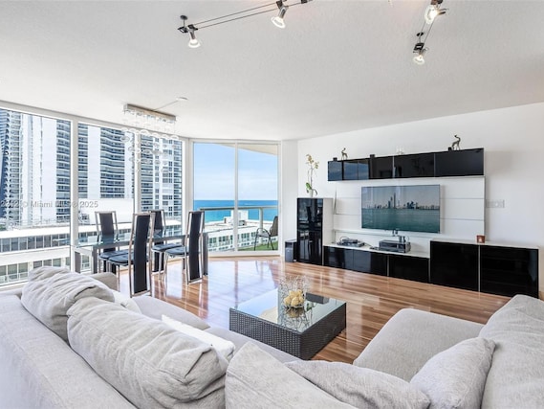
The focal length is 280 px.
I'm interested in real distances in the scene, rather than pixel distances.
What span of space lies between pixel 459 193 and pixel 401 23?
3133mm

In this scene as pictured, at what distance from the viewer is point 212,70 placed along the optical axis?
2.86 meters

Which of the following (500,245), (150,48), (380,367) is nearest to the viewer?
(380,367)

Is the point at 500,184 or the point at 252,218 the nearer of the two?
the point at 500,184

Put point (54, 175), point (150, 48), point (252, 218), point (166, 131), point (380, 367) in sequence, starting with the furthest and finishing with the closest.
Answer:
1. point (252, 218)
2. point (166, 131)
3. point (54, 175)
4. point (150, 48)
5. point (380, 367)

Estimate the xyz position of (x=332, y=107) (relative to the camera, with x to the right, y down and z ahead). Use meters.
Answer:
(0.85, -1.35, 3.96)

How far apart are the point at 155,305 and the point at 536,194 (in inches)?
190

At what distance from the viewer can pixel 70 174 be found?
14.9 feet

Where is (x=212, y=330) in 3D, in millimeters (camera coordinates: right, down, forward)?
(-350, 751, 1706)

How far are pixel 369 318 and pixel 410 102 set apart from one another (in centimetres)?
281

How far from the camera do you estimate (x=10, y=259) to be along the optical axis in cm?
407

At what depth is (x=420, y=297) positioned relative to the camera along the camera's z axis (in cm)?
354

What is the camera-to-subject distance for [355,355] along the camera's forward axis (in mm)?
2215

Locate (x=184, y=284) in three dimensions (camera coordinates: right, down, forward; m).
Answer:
(-1.26, 1.16, 4.20)

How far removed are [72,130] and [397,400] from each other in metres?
5.40

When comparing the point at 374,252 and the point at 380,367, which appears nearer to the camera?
the point at 380,367

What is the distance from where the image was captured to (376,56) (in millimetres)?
2558

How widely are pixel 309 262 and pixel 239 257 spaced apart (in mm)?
1517

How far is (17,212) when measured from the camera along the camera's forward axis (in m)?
4.08

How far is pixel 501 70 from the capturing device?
9.15 feet

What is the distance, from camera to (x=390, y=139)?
4.94 meters

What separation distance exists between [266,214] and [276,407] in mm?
5816

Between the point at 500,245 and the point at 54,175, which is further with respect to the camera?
the point at 54,175
